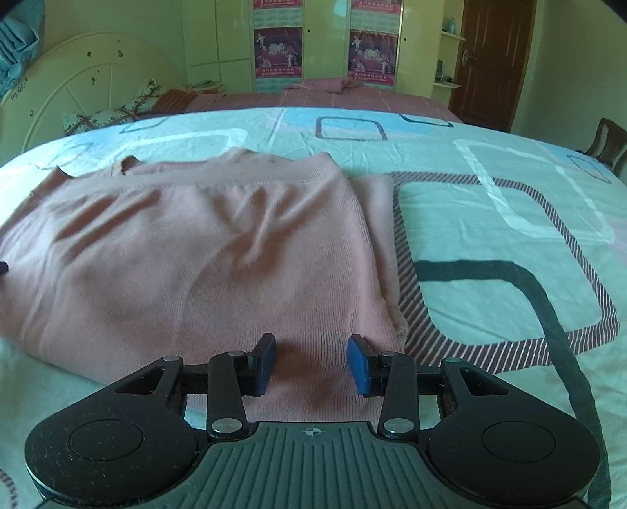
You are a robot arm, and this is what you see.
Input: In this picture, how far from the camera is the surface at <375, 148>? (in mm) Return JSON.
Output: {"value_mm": 362}
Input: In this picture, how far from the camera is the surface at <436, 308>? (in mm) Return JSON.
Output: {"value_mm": 190}
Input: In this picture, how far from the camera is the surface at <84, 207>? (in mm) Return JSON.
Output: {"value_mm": 224}
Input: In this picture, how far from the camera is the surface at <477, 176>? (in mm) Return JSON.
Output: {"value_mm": 321}
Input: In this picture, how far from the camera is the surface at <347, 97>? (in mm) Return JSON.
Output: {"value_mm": 1403}
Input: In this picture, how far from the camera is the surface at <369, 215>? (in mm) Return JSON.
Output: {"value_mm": 240}
